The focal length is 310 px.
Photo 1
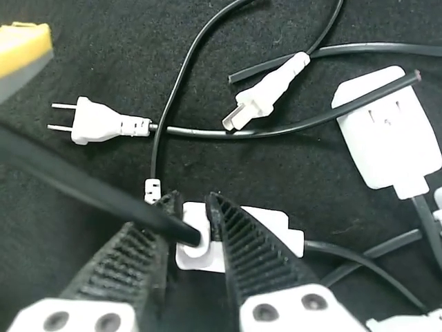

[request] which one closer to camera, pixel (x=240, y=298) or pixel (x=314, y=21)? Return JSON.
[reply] {"answer": "pixel (x=240, y=298)"}
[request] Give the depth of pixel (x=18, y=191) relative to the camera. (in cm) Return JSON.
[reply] {"answer_cm": 17.3}
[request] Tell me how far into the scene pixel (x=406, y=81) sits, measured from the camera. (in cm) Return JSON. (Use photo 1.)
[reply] {"answer_cm": 12.4}
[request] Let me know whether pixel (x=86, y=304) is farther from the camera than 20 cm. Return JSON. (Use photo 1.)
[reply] {"answer": false}
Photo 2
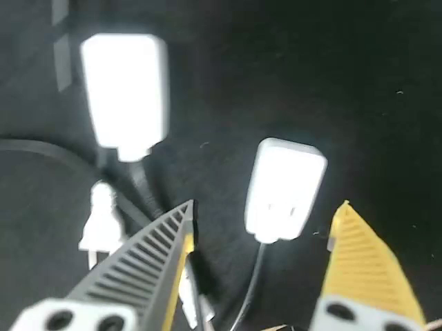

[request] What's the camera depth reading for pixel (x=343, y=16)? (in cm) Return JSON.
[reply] {"answer_cm": 14.7}
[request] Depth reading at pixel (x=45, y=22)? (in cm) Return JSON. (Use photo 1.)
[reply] {"answer_cm": 18.6}
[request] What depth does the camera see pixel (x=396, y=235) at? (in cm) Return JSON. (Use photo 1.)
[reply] {"answer_cm": 14.7}
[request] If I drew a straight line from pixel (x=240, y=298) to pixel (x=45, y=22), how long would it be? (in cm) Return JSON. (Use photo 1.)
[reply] {"answer_cm": 19.1}
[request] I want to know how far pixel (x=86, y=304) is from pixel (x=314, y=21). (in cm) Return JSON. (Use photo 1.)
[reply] {"answer_cm": 16.3}
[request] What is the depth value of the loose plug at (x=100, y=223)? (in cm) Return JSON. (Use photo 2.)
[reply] {"answer_cm": 17.6}
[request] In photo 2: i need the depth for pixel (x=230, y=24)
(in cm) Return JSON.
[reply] {"answer_cm": 14.9}
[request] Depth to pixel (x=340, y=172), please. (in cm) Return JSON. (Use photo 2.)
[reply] {"answer_cm": 17.3}
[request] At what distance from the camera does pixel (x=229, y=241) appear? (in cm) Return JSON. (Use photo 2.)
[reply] {"answer_cm": 18.9}
